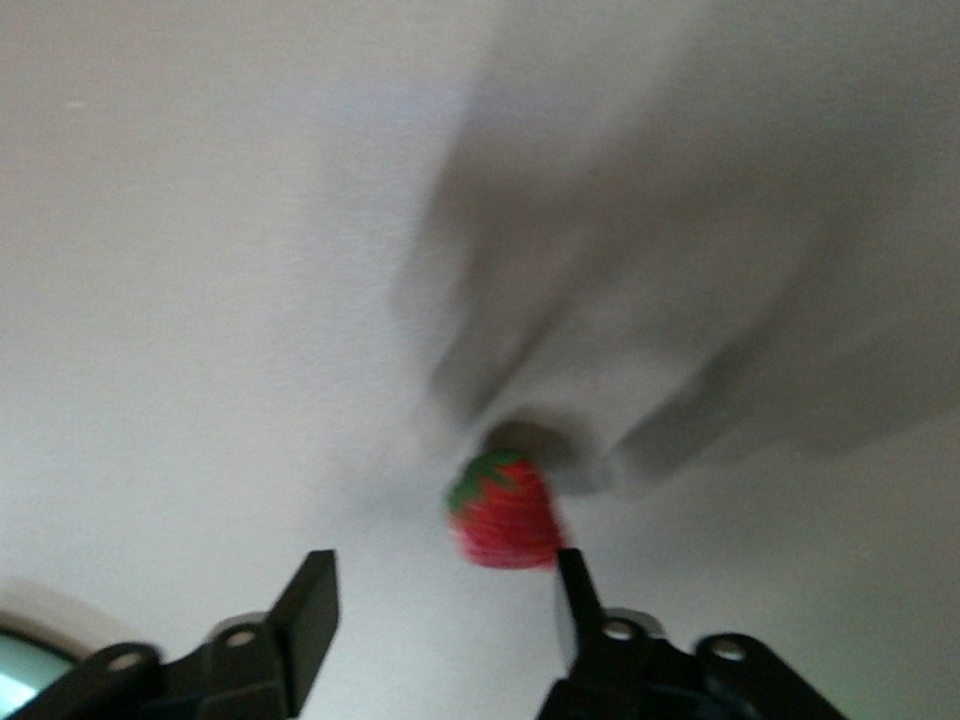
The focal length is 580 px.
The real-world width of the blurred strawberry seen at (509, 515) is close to 3.0 centimetres.
